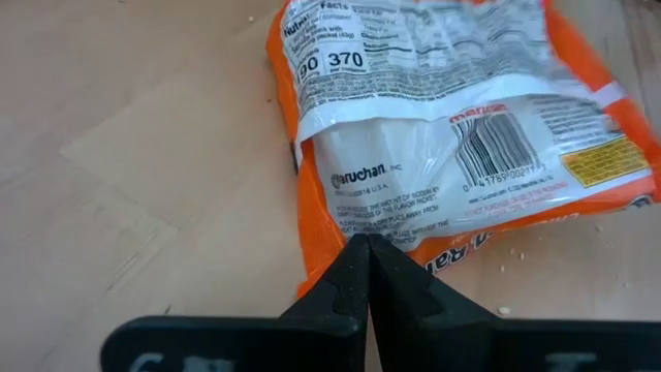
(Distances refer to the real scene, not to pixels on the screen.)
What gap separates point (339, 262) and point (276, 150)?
0.06 meters

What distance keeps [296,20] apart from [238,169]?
0.06 meters

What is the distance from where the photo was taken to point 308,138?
10.9cm

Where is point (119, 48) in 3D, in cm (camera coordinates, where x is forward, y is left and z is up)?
(12.5, 8.1, 5.4)

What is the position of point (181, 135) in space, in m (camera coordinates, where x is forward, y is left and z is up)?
(0.116, 0.053, 0.019)

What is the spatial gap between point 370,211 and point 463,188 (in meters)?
0.03

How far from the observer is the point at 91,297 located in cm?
8.6

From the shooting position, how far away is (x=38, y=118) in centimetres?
10.2

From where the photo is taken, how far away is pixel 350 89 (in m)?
0.11

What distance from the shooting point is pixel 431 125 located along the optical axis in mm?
108

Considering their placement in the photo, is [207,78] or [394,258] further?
[207,78]

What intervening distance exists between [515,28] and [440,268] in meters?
0.10

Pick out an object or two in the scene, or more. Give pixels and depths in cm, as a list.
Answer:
- orange noodle packet (453,134): 10.8 cm

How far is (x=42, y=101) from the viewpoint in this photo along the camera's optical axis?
10.5 centimetres

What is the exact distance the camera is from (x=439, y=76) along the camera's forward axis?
11.8 cm

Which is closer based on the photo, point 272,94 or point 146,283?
point 146,283

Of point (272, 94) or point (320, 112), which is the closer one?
point (320, 112)

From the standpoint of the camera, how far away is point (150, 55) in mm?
128
